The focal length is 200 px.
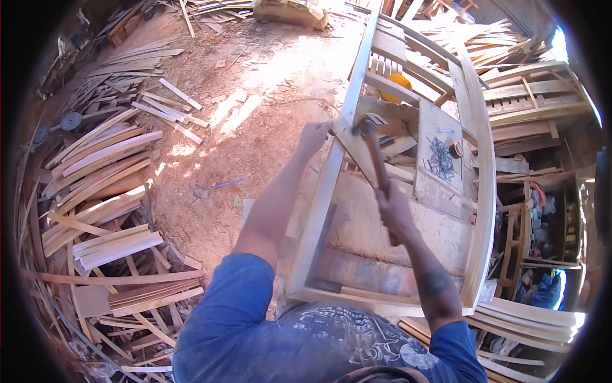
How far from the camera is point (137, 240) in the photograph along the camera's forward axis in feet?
2.722

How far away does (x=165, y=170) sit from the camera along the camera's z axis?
46.57 inches

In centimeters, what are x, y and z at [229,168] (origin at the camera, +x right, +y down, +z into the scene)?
(-60.0, -21.0, 133.9)

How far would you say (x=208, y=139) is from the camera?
1.309 meters

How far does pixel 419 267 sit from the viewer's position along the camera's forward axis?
0.342m

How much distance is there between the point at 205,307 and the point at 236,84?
1823 mm

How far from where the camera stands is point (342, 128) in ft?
1.668

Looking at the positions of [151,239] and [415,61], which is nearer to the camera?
[151,239]

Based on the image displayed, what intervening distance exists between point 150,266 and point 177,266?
253 millimetres

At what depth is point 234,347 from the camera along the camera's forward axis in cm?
14.1

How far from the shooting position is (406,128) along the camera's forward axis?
1.050 metres

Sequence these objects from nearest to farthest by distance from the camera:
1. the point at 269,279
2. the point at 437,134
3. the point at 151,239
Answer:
1. the point at 269,279
2. the point at 437,134
3. the point at 151,239

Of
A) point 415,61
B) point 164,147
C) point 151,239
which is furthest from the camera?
point 415,61

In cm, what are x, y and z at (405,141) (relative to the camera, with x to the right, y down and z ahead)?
(55.8, -33.0, 103.9)

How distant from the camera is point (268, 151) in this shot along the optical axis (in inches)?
56.29

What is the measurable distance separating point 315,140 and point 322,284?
1.169 ft

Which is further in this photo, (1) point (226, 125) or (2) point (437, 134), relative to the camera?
(1) point (226, 125)

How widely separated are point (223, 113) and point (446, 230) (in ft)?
5.503

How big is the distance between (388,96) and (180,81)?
74.60 inches

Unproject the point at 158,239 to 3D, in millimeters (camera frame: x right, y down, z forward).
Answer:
(-1064, 291, 1025)

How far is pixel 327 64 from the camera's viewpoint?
165.5cm

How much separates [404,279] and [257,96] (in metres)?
1.660
